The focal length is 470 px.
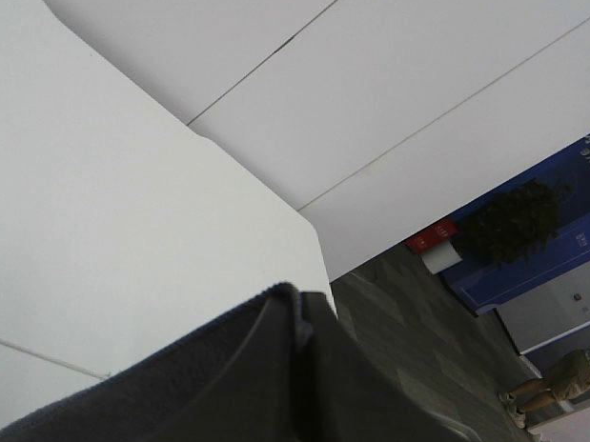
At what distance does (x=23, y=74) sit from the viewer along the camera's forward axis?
2.121 feet

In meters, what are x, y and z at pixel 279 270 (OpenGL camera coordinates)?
(-0.031, -0.100, -0.959)

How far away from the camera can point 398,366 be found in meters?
3.151

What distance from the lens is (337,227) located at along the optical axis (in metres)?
1.347

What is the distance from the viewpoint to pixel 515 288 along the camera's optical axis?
564.3 centimetres

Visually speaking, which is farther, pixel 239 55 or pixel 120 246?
pixel 239 55

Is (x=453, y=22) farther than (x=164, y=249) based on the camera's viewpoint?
Yes

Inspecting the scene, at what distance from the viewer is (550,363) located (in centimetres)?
677.9

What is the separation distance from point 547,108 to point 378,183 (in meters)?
0.446

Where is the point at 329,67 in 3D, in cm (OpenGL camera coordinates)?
(7.1, 31.7, -96.0)

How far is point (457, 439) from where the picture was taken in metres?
0.063

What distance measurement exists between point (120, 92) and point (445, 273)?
17.147 feet

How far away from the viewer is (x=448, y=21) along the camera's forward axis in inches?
36.81

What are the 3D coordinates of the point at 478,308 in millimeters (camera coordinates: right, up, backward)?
(2228, -1053, -5788)

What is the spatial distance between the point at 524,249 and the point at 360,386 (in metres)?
5.487

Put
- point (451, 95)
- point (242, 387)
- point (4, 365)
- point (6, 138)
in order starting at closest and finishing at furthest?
point (242, 387)
point (4, 365)
point (6, 138)
point (451, 95)

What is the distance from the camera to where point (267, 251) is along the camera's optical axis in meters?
0.959

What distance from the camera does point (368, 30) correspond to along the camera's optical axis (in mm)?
918

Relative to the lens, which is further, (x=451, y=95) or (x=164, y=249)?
(x=451, y=95)

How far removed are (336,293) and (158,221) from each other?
2366 mm

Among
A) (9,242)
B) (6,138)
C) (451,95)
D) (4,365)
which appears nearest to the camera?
(4,365)

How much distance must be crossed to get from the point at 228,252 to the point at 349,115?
44.5cm

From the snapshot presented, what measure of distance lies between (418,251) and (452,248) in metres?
0.362
